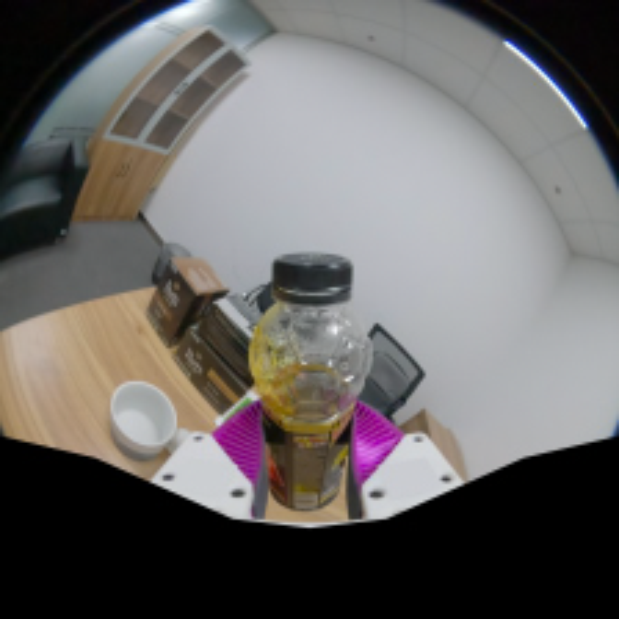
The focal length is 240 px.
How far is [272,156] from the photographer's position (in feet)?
4.92

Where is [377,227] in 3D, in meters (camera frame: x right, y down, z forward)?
(0.423, -0.513, 1.448)

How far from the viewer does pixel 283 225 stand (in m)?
1.58

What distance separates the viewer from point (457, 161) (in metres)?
1.21

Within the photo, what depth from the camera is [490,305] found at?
1.34m

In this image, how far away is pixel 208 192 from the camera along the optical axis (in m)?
1.66

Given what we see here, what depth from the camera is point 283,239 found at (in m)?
1.60

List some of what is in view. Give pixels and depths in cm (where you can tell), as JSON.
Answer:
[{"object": "clear plastic bottle", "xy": [308, 360]}, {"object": "wooden table", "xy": [84, 346]}, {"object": "white cup", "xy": [145, 418], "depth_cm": 25.7}]

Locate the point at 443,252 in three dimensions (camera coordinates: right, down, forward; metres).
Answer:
(0.862, -0.360, 1.374)

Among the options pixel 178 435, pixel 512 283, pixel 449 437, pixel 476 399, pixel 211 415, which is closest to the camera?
pixel 178 435

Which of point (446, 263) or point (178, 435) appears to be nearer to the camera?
point (178, 435)

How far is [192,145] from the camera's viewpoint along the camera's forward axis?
1.61m

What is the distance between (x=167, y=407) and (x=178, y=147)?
92.60 inches

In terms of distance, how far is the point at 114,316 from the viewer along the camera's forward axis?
0.35m

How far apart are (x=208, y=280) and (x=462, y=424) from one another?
1852mm

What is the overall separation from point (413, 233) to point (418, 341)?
0.71m

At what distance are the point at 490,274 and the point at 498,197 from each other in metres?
0.60

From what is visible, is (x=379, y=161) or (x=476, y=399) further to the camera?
(x=476, y=399)
